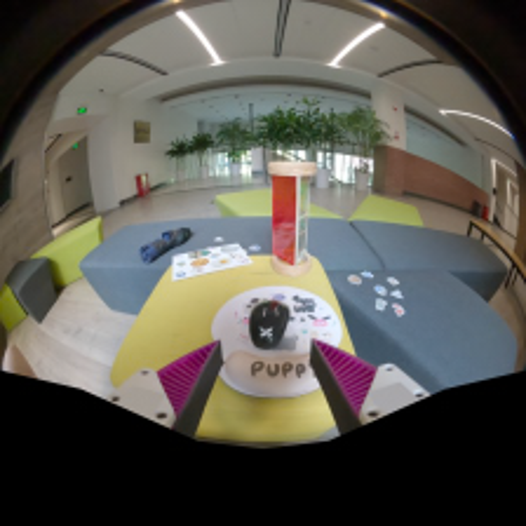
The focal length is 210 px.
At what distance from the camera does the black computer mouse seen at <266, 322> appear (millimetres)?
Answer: roughly 300 millimetres
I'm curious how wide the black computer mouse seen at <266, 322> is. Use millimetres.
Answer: roughly 54 millimetres
